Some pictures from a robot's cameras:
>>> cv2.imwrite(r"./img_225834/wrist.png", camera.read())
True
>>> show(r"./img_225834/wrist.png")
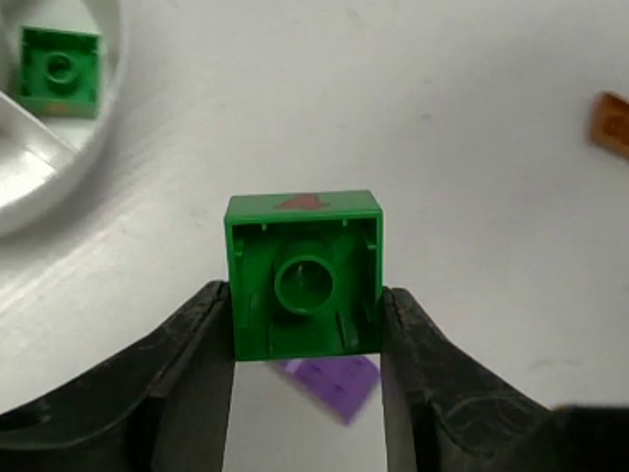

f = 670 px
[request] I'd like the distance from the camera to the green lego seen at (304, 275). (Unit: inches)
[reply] Relative to the camera, the green lego seen at (304, 275) sits at a depth of 5.6 inches.
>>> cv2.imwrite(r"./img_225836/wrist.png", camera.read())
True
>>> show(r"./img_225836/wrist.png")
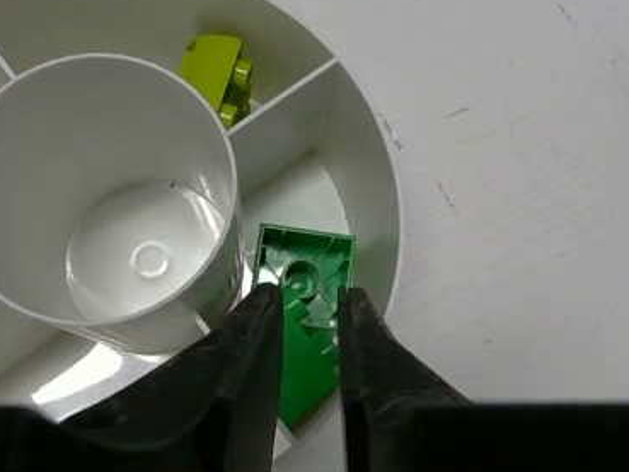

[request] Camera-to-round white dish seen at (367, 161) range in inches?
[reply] In camera coordinates, the round white dish seen at (367, 161) has a depth of 8.1 inches.
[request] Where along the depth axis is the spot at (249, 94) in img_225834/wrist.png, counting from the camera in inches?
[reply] The image puts the spot at (249, 94) in img_225834/wrist.png at a depth of 14.1 inches.
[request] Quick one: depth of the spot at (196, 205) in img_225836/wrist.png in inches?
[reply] The spot at (196, 205) in img_225836/wrist.png is at a depth of 9.5 inches.
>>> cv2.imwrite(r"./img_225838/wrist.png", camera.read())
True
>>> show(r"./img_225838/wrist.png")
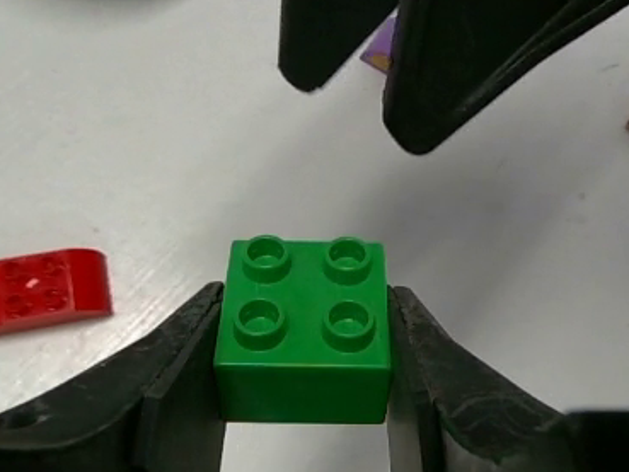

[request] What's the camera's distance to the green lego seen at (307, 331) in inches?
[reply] Relative to the camera, the green lego seen at (307, 331) sits at a depth of 4.7 inches.
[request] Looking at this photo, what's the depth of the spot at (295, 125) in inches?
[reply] Looking through the camera, the spot at (295, 125) is about 15.2 inches away.
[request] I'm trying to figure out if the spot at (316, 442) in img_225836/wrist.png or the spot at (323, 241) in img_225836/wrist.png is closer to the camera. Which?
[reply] Looking at the spot at (316, 442) in img_225836/wrist.png and the spot at (323, 241) in img_225836/wrist.png, what sits nearer the lens is the spot at (323, 241) in img_225836/wrist.png.
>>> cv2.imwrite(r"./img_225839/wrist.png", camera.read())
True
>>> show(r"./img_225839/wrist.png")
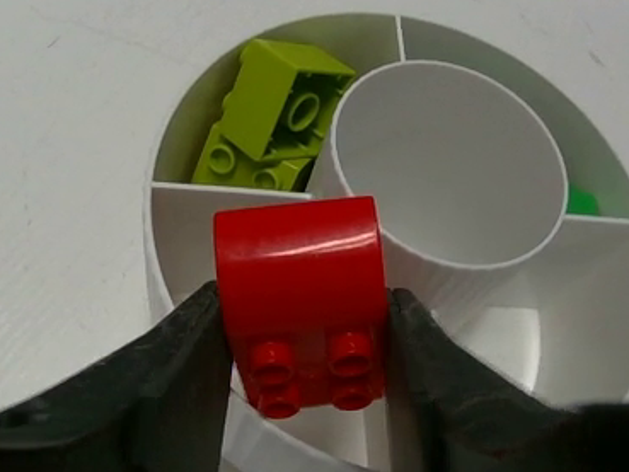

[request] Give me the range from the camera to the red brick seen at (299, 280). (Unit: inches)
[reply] The depth at the red brick seen at (299, 280) is 5.0 inches.
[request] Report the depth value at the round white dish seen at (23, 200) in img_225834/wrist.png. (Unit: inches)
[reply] Looking through the camera, the round white dish seen at (23, 200) in img_225834/wrist.png is about 9.7 inches away.
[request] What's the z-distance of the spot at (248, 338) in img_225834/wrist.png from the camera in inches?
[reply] The distance between the lens and the spot at (248, 338) in img_225834/wrist.png is 5.7 inches.
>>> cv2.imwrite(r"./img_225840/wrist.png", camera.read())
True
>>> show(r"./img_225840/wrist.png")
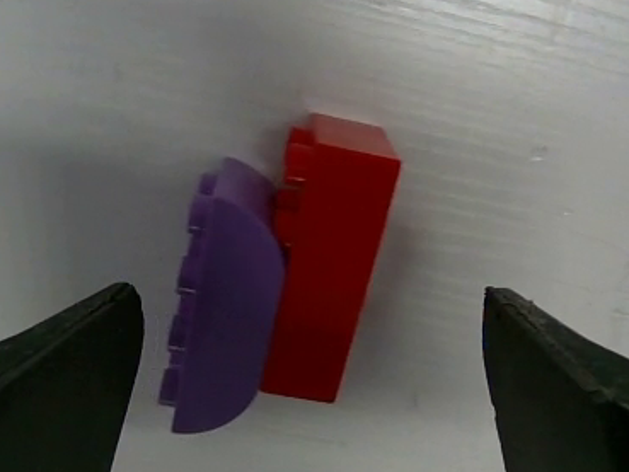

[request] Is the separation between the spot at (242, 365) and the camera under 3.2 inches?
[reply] No
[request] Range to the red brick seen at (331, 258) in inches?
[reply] From the viewpoint of this photo, the red brick seen at (331, 258) is 5.9 inches away.
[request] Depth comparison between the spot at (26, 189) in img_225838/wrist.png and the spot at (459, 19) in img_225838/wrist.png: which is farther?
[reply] Of the spot at (26, 189) in img_225838/wrist.png and the spot at (459, 19) in img_225838/wrist.png, the more remote from the camera is the spot at (26, 189) in img_225838/wrist.png.
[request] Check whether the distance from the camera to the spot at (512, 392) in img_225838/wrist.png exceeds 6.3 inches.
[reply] No
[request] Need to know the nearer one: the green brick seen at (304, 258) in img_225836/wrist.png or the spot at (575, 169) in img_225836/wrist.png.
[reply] Weighing the green brick seen at (304, 258) in img_225836/wrist.png against the spot at (575, 169) in img_225836/wrist.png for camera distance, the nearer is the green brick seen at (304, 258) in img_225836/wrist.png.
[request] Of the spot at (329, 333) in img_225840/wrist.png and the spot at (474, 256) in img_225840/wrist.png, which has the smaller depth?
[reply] Between the spot at (329, 333) in img_225840/wrist.png and the spot at (474, 256) in img_225840/wrist.png, the one more in the foreground is the spot at (329, 333) in img_225840/wrist.png.
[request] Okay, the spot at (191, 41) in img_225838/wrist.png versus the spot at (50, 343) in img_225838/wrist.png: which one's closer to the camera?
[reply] Weighing the spot at (191, 41) in img_225838/wrist.png against the spot at (50, 343) in img_225838/wrist.png for camera distance, the nearer is the spot at (50, 343) in img_225838/wrist.png.
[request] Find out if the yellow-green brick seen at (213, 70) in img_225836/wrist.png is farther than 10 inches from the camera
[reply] No
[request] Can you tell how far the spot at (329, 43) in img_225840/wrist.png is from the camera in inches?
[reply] The spot at (329, 43) in img_225840/wrist.png is at a depth of 6.4 inches.
